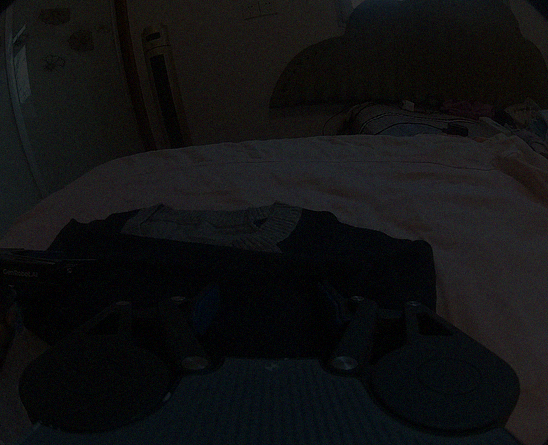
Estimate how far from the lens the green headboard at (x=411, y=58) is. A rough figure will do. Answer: Roughly 85 centimeters
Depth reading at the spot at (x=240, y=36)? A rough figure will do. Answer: Roughly 96 centimeters
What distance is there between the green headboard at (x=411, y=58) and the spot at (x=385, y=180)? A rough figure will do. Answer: Roughly 106 centimeters
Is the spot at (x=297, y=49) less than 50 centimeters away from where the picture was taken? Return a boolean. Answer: False
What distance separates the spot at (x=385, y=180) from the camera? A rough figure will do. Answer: Roughly 28 centimeters
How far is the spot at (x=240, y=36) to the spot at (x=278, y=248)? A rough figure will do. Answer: Roughly 122 centimeters
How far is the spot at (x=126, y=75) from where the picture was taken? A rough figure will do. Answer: Roughly 108 centimeters
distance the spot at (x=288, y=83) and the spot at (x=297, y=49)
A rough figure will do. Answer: Roughly 18 centimeters
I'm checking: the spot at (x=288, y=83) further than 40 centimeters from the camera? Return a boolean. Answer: True
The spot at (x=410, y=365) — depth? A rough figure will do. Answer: Roughly 5 centimeters
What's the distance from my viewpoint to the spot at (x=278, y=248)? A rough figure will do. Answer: Roughly 20 centimeters
